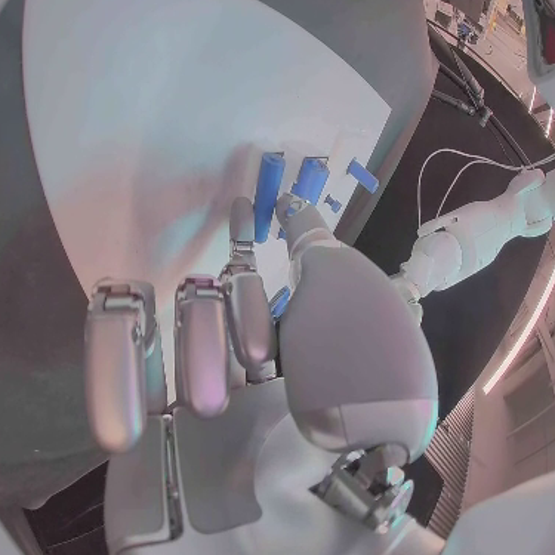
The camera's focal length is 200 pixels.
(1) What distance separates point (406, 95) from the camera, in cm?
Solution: ~26.6 centimetres
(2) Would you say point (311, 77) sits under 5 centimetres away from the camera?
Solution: no
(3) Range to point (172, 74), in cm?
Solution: ~5.8 centimetres
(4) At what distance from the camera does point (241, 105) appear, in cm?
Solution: ~9.2 centimetres
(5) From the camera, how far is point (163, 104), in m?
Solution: ~0.064 metres
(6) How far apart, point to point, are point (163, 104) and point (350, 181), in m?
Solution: ~0.283 metres
